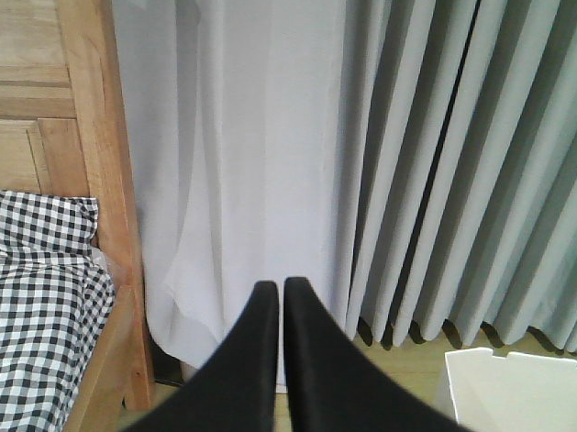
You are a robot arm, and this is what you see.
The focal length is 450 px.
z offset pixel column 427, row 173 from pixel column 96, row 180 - 264mm.
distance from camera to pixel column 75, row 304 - 685mm.
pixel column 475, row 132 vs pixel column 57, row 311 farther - Pixel column 475, row 132.
